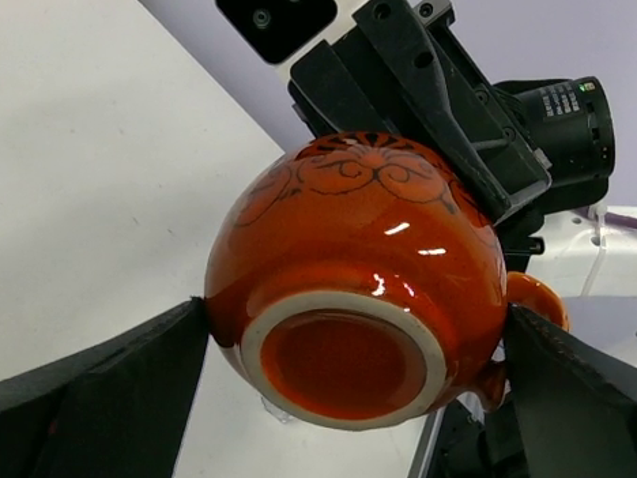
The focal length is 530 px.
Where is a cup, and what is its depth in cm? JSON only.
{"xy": [360, 289], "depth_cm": 11.4}
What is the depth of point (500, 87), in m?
0.312
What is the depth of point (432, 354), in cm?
12.1
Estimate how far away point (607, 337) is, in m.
0.823
